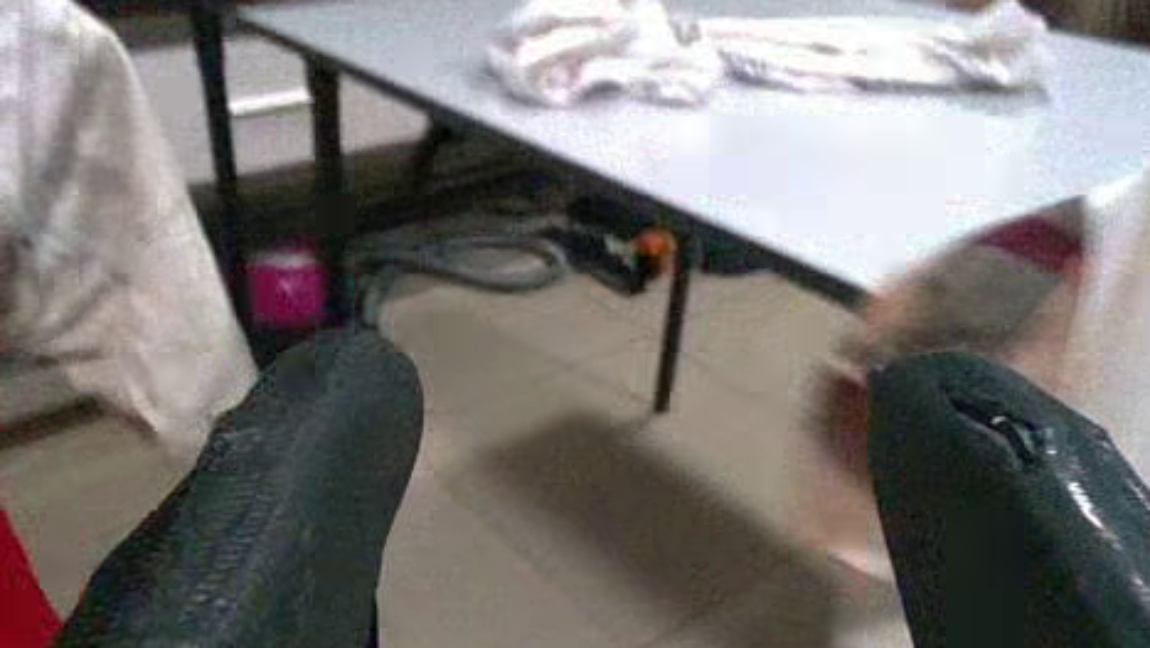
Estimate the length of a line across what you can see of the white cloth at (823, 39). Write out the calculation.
Real size ≈ 43.7 cm
Edges: (493, 39), (1045, 39)
Apparent size = 1045 − 493 = 552 px
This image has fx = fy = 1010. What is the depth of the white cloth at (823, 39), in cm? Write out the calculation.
Depth = focal length × real size ÷ apparent size = 1010 × 43.7 ÷ 552 = 80.0 cm
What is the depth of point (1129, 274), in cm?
33.1
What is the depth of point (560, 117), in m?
0.710
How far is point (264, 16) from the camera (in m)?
0.929
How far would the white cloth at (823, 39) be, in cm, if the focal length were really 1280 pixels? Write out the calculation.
Depth = focal length × real size ÷ apparent size = 1280 × 43.7 ÷ 552 = 101.3 cm
